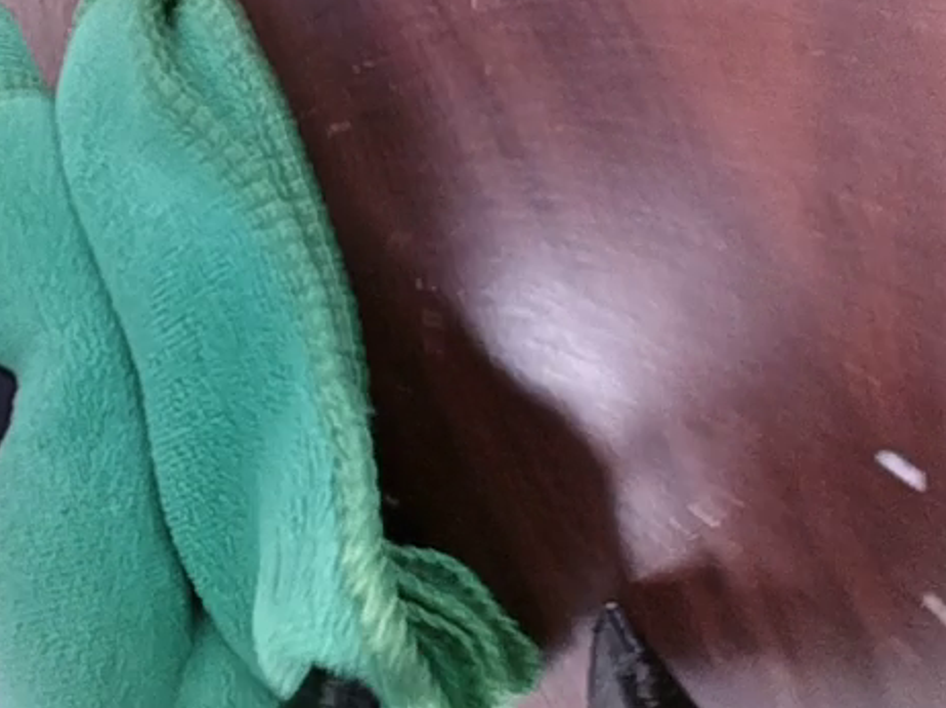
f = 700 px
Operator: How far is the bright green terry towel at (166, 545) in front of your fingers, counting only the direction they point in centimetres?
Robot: 1.1 centimetres
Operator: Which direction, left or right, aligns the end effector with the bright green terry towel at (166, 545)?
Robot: Left
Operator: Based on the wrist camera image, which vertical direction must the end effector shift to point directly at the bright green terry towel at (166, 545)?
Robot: Up
